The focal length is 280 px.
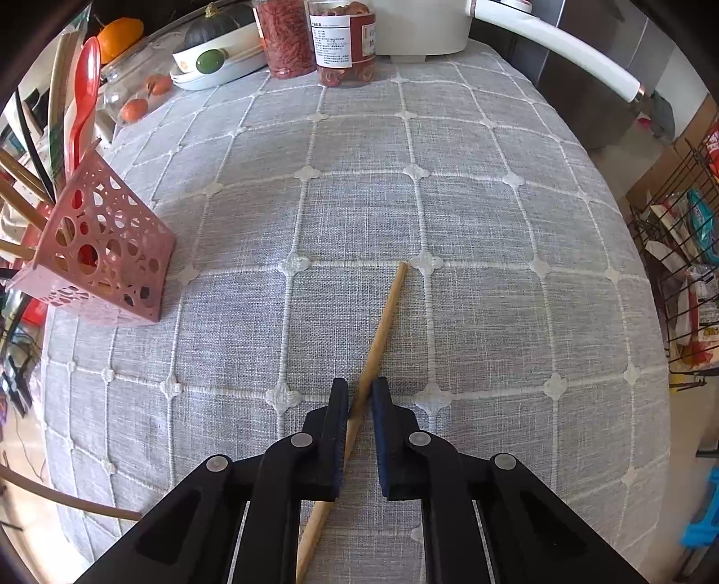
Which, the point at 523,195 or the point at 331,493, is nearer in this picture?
the point at 331,493

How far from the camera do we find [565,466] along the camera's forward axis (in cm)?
10.4

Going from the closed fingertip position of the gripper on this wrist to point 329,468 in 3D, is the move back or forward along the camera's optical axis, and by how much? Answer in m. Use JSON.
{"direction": "back", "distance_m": 0.059}

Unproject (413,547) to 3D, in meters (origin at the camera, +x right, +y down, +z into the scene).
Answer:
(0.026, 0.114, 0.100)

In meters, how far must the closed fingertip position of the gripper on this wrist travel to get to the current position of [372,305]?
0.043

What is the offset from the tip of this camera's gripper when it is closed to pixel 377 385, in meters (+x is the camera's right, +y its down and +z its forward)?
(0.006, -0.007, -0.014)

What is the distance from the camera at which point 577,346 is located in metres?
0.123

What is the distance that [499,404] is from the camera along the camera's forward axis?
119 mm

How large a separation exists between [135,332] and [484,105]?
0.338m

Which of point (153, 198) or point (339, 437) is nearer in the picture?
point (339, 437)

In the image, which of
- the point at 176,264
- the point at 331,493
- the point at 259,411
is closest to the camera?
the point at 331,493

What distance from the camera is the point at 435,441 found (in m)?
0.076

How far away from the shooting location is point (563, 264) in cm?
13.7

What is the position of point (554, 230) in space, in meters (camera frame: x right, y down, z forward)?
(0.127, -0.057, 0.144)

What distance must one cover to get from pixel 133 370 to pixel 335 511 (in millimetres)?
150

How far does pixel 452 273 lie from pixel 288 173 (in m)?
0.125

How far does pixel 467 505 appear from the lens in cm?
5.0

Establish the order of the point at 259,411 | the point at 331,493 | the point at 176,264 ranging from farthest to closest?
the point at 176,264
the point at 259,411
the point at 331,493

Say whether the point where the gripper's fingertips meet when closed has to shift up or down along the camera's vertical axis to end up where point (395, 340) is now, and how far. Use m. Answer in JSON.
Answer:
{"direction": "up", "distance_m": 0.025}

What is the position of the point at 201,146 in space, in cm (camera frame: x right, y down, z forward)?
(-14.3, -15.2, 18.3)

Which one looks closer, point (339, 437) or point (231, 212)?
point (339, 437)

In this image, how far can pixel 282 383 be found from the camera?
12.7cm

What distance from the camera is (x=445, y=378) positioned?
0.409 ft

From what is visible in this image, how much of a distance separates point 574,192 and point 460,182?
102 millimetres

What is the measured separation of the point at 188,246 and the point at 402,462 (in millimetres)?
175

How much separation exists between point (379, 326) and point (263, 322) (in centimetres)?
6.0

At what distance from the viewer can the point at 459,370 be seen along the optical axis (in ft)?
0.411
